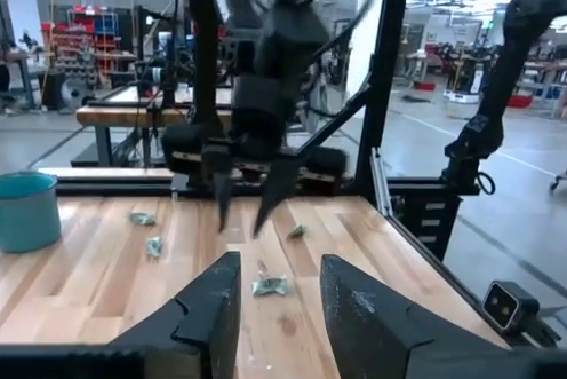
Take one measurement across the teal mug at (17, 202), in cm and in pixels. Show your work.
Physical size ≈ 13.0 cm
Opposite edges: (15, 173), (21, 252)
Apparent size = √((21 - 15)² + (252 - 173)²) = 79 px
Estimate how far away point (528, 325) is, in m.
0.414
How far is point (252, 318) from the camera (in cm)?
45.1
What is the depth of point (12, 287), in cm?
48.6
